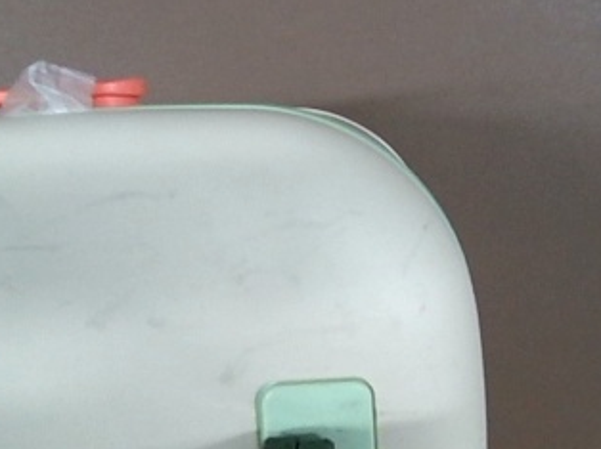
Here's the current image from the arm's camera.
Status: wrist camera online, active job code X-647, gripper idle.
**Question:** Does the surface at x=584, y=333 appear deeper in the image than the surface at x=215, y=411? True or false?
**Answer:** True

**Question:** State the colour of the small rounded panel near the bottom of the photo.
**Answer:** The panel is light green.

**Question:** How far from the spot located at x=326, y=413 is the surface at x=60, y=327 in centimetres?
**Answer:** 6.0

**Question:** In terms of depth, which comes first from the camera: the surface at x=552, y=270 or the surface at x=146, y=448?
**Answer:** surface at x=146, y=448

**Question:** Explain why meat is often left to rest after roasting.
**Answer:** Resting helps the meat keep its juices when it is carved.

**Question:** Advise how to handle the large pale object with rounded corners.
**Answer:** Gently, to avoid scuffing its surface

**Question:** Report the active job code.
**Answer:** X-647

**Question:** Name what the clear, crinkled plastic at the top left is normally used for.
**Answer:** Wrapping or bagging things

